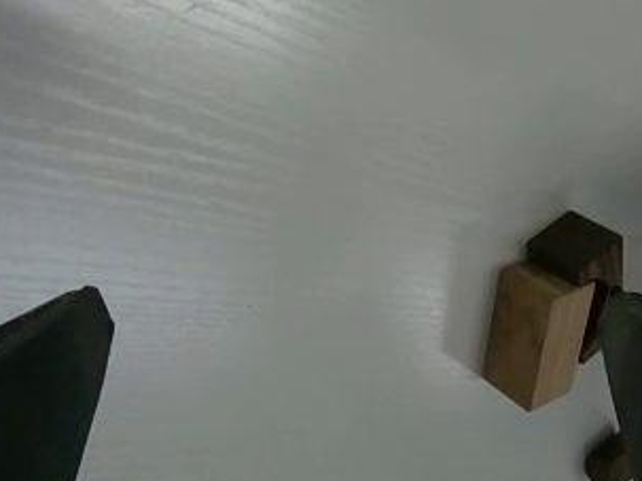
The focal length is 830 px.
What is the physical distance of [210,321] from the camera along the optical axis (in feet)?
0.895

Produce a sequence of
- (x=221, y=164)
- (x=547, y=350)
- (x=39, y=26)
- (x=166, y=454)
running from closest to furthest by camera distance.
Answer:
(x=39, y=26) → (x=221, y=164) → (x=166, y=454) → (x=547, y=350)

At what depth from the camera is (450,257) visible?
0.331 m

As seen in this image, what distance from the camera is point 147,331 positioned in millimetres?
260

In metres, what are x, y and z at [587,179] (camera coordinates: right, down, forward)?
(0.120, -0.028, 0.365)

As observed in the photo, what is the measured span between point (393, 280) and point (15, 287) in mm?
140

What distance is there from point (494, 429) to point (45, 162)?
0.269 meters

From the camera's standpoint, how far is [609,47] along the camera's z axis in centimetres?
33.4

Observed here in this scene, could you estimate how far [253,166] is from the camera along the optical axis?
0.840 feet

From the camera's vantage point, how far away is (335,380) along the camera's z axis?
322 mm

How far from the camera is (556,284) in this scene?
13.51 inches

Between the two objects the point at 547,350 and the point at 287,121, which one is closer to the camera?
the point at 287,121

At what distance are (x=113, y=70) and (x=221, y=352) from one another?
0.105 m

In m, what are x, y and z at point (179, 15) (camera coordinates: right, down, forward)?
(-0.037, -0.060, 0.222)

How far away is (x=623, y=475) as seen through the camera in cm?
48.3

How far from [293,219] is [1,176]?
94 mm

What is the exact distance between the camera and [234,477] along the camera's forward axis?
31.0 centimetres

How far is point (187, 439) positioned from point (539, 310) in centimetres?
15.1

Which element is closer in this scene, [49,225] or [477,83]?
[49,225]

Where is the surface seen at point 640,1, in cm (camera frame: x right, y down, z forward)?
(13.4, -10.0, 33.4)

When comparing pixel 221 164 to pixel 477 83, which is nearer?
pixel 221 164

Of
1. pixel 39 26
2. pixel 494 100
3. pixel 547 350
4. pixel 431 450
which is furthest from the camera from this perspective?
pixel 431 450

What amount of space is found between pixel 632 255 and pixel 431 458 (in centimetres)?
14.8
